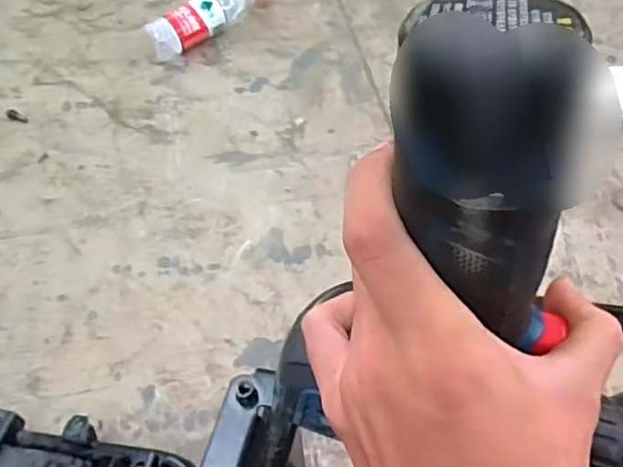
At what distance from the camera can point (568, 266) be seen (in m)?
0.84

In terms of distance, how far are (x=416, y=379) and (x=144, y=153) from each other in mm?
824

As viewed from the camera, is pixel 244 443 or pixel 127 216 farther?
pixel 127 216

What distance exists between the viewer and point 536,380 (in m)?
0.20

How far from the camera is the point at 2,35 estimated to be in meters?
1.08

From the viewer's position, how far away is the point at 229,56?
3.403 feet

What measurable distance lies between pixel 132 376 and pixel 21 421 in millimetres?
124

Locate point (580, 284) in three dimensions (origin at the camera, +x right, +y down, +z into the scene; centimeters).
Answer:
(35.4, 6.7, 83.7)

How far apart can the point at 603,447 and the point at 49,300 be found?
0.72 metres

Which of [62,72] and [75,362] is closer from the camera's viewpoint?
[75,362]

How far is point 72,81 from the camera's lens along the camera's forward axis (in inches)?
40.21

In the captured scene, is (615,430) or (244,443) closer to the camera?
(615,430)

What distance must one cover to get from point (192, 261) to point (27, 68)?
457mm

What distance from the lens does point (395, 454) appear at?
19.9cm

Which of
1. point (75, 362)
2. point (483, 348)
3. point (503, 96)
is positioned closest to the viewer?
point (503, 96)

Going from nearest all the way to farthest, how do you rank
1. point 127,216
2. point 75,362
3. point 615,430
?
point 615,430 → point 75,362 → point 127,216

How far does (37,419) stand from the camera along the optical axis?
738mm

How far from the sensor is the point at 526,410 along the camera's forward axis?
191 millimetres

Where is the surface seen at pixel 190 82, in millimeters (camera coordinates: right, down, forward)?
(-186, -234, 1011)

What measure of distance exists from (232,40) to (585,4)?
618 mm

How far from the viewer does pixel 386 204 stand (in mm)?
195

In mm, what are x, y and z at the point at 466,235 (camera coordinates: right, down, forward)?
(44, 1, 180)

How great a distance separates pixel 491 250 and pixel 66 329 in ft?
2.37
